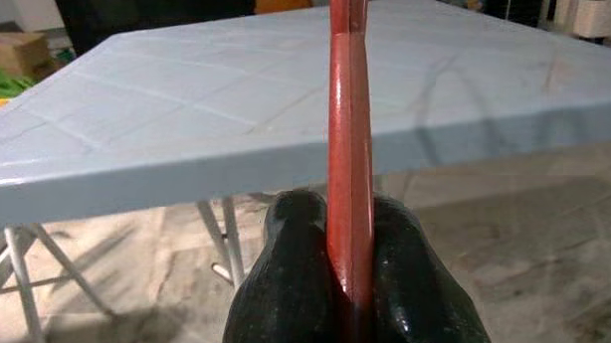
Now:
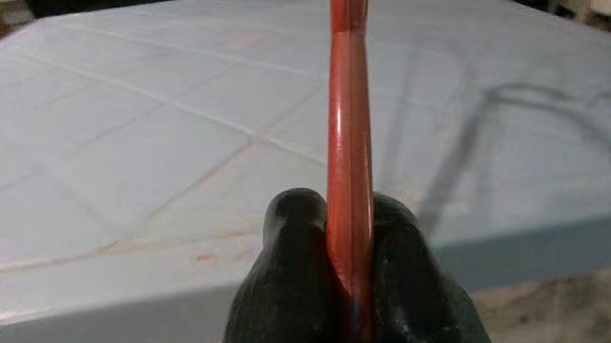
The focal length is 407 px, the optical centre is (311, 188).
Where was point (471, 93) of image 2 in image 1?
[454, 62]
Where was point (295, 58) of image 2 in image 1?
[326, 48]
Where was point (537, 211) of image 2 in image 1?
[489, 108]
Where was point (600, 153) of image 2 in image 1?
[533, 85]
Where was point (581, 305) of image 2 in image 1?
[568, 281]
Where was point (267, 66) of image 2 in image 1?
[306, 52]
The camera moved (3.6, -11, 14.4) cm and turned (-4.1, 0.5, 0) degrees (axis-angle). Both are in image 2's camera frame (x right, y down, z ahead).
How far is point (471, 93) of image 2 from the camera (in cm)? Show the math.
Same point in image 1: (454, 62)
Lens distortion: small
Without the rotation = (454, 62) rotated by (4.1, -0.5, 0) degrees = (454, 30)
Disparity in y = 30 − 93 = -63 px
Pixels from centre = 30 − 188 = -158 px
Depth = (focal length × move down − pixels from centre × move ahead) / disparity = (407 × (-11) − (-158) × 14.4) / (-63) = (-4477 − (-2275.2)) / (-63) = -2201.8 / (-63) = 34.9 cm
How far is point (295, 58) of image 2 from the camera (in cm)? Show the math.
Same point in image 1: (326, 48)
Lens distortion: small
Without the rotation = (326, 48) rotated by (4.1, -0.5, 0) degrees = (323, 15)
Disparity in y = 15 − 58 = -43 px
Pixels from centre = 15 − 188 = -173 px
Depth = (focal length × move down − pixels from centre × move ahead) / disparity = (407 × (-11) − (-173) × 14.4) / (-43) = (-4477 − (-2491.2)) / (-43) = -1985.8 / (-43) = 46.2 cm
